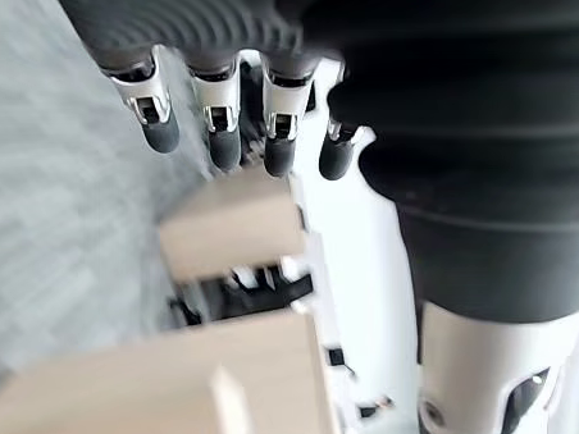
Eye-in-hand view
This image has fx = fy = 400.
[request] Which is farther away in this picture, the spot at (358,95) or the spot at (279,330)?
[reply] The spot at (279,330).
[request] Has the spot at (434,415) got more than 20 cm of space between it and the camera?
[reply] No.
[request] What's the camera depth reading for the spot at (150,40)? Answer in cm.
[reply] ~8.9 cm.
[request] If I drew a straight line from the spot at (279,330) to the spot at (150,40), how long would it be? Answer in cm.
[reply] ~86.0 cm.
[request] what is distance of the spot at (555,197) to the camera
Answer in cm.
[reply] ~5.8 cm.
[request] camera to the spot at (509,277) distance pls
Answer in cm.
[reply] ~6.6 cm.
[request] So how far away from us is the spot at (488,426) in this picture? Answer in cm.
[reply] ~8.0 cm.
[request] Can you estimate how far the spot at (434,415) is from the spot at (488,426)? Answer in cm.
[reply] ~1.1 cm.
